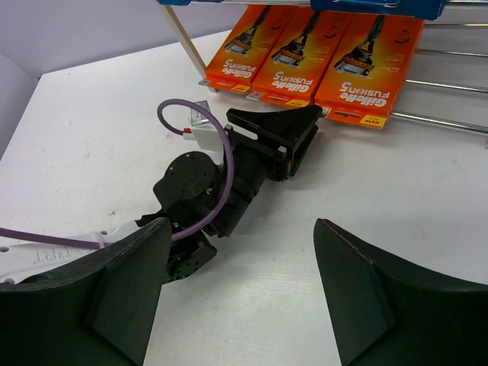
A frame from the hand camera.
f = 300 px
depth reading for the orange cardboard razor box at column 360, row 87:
398 mm
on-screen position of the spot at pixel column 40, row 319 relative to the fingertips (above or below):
below
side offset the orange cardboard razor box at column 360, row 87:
right by 160 mm
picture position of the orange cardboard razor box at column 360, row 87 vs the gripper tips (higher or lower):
higher
